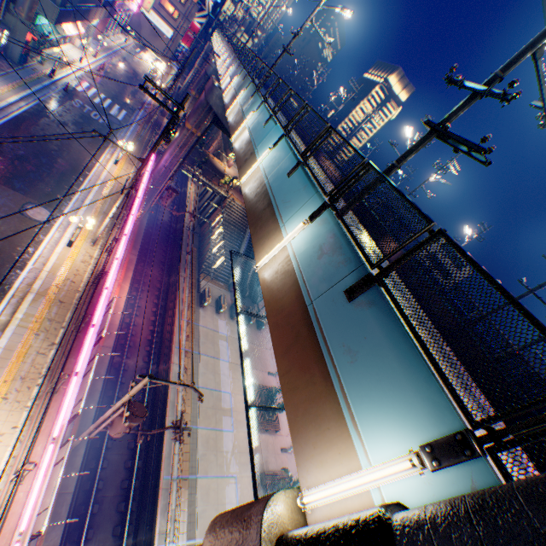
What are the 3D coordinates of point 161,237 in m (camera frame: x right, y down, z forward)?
(-13.23, -4.21, 32.44)

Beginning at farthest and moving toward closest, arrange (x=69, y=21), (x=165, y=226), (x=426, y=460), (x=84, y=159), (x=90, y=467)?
(x=165, y=226)
(x=69, y=21)
(x=84, y=159)
(x=90, y=467)
(x=426, y=460)

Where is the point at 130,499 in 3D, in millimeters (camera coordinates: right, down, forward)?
(-8097, 12834, 15469)

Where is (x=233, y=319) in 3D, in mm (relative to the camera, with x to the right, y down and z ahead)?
(-4414, 5173, 30375)

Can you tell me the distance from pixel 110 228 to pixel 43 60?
62.1 feet

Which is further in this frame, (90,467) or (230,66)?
(230,66)

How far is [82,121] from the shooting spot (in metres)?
23.0

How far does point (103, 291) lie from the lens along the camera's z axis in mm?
14156

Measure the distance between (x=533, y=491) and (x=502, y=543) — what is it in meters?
0.46

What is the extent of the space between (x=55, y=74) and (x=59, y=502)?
105 feet

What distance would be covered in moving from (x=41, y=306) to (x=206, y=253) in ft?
68.9

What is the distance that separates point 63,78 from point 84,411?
28634 mm

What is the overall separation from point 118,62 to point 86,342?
4340 centimetres

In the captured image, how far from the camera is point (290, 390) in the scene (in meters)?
5.02

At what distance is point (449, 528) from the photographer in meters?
2.36

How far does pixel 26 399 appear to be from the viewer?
9.67 metres

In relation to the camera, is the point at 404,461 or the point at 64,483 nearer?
the point at 404,461

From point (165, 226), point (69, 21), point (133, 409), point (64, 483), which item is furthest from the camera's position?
point (165, 226)

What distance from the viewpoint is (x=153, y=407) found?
786 inches

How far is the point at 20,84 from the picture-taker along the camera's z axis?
20.0 m

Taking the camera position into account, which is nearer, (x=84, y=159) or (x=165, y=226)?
(x=84, y=159)

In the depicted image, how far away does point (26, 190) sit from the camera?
15164mm

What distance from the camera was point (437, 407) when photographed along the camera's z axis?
3.29 metres
